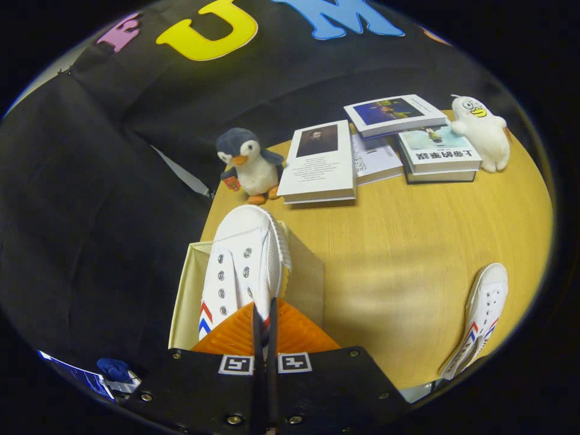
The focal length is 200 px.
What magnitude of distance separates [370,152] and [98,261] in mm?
990

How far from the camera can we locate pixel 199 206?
97.2cm

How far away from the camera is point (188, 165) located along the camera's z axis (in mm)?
889

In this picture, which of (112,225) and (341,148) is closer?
(341,148)

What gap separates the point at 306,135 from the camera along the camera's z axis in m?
0.53

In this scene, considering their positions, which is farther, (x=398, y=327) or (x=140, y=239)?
(x=140, y=239)

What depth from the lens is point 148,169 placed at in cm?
72.6

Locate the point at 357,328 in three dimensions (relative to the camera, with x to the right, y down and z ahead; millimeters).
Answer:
(127, 222, 285)

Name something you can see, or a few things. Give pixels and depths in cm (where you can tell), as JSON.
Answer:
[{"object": "plush penguin", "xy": [248, 165], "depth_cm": 45.6}, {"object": "wooden table", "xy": [404, 254], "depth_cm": 31.5}, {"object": "open cream storage box", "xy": [185, 290], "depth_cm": 27.4}, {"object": "white canvas shoe", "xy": [241, 266]}, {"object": "white plush duck", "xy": [484, 132]}]

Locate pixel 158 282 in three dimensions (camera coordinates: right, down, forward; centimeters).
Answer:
(-57.5, 33.0, 69.4)

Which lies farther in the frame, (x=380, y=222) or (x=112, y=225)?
(x=112, y=225)

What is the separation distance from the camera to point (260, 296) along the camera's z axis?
4.86 inches

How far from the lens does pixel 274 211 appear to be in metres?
0.52

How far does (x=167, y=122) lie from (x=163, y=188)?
0.36m

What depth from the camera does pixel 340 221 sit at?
0.41 metres

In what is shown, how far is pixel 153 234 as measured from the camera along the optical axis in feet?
2.37

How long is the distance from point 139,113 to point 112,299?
0.91 metres

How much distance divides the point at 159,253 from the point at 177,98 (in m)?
0.76
